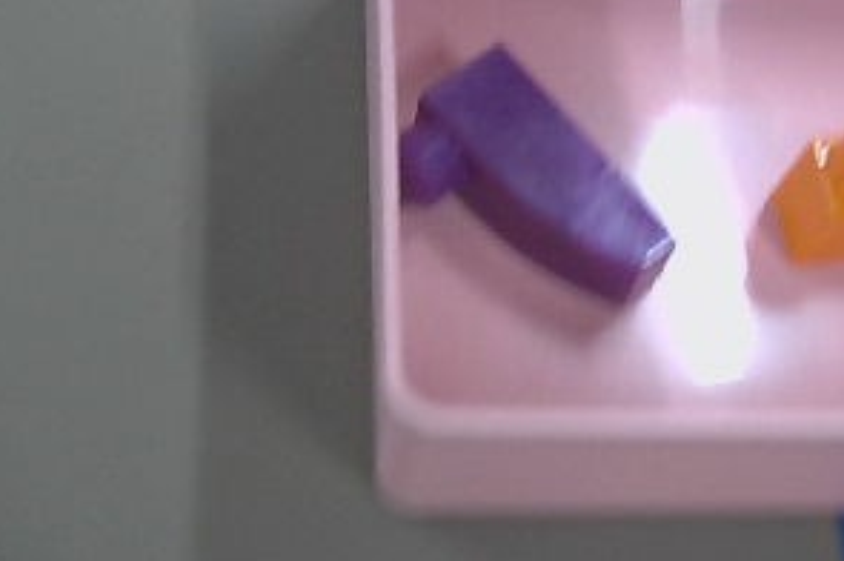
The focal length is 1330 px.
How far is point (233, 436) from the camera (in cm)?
42.5
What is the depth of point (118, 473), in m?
0.414
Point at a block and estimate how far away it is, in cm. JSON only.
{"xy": [490, 141], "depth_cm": 44.4}
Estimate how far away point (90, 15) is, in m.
0.471
